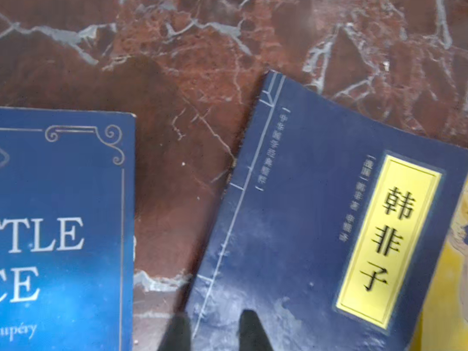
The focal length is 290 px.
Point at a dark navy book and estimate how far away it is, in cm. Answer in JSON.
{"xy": [344, 190], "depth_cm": 18.1}
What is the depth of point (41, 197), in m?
0.126
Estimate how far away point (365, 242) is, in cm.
17.7
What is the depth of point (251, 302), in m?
0.166
